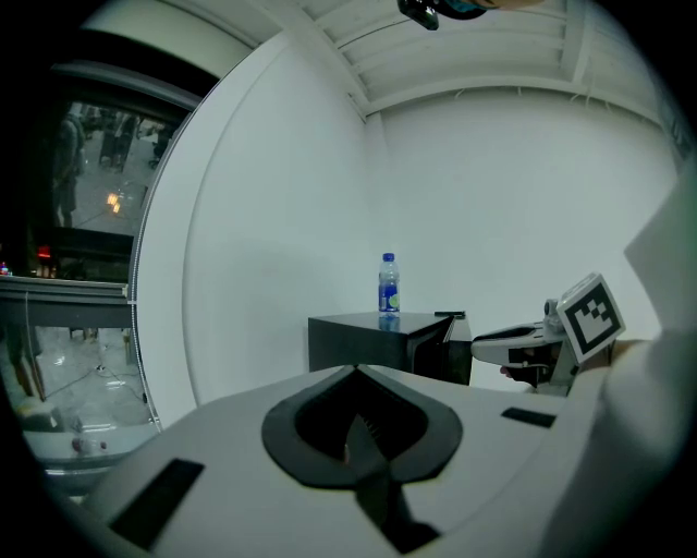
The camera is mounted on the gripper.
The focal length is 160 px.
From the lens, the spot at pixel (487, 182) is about 29.7 inches away.
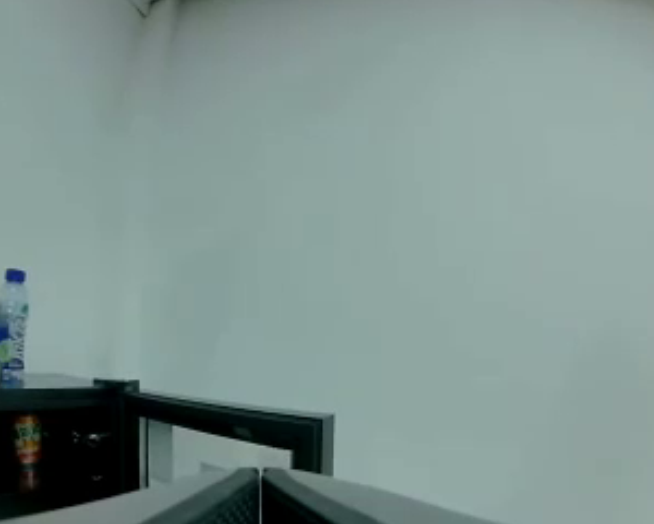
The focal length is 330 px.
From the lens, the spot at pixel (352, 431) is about 29.3 inches away.
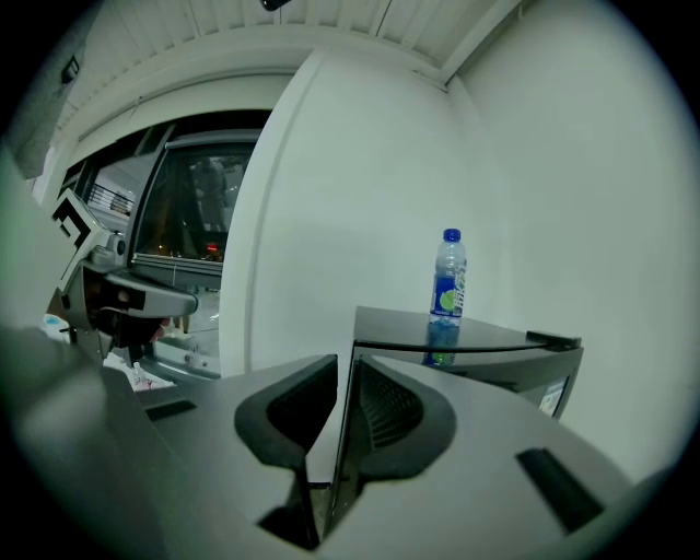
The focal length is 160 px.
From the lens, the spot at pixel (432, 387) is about 2.3 inches away.
